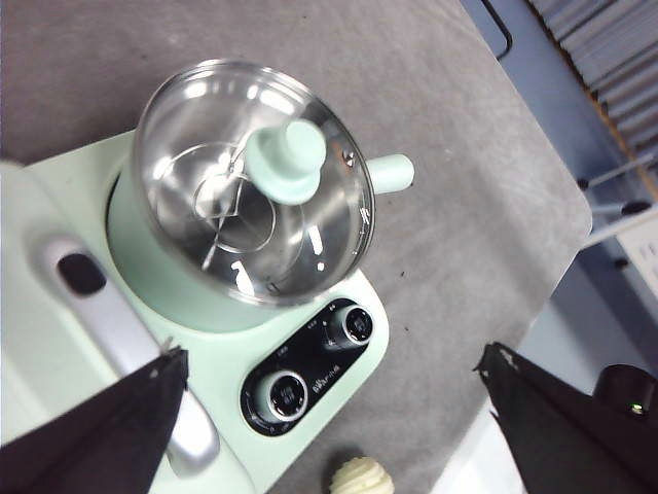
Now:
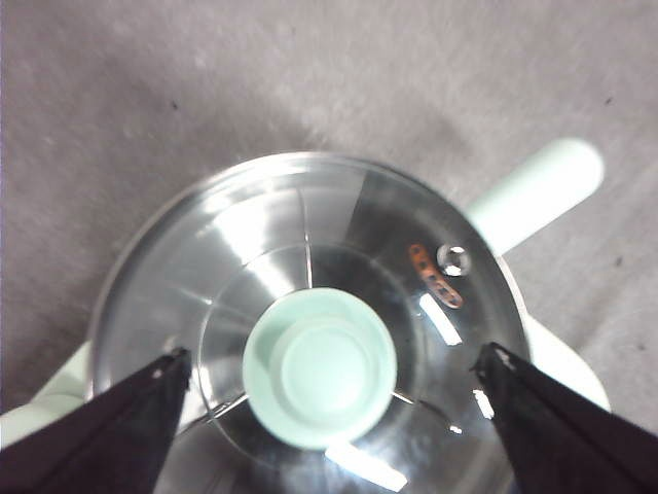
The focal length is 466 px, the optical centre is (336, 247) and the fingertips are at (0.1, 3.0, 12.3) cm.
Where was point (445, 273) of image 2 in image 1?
[345, 161]
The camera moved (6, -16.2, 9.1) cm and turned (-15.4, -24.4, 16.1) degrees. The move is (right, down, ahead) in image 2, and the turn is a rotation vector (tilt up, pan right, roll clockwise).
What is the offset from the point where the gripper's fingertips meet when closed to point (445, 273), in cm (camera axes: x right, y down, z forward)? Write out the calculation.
In image 1: (345, 161)
Lens distortion: small
Corrected for the turn = (345, 161) rotated by (15.4, 24.4, -16.1) degrees = (517, -26)
Parallax in y = -26 - 273 = -299 px
Pixels from centre = -26 - 247 = -273 px
Depth = (focal length * move down - pixels from centre * move ahead) / parallax = (466 * (-16.2) - (-273) * 9.1) / (-299) = (-7549.2 - (-2484.3)) / (-299) = -5064.9 / (-299) = 16.9 cm
Right of the camera = (x - centre x) * depth / focal length = (445 - 336) * 16.9 / 466 = 4.0 cm
Down from the camera = (y - centre y) * depth / focal length = (273 - 247) * 16.9 / 466 = 0.9 cm
From the fingertips = (right, down, depth) - fingertips = (4.0, 0.9, 16.9) - (0.1, 3.0, 12.3) = (3.9, -2.1, 4.6) cm
Between the fingers? no
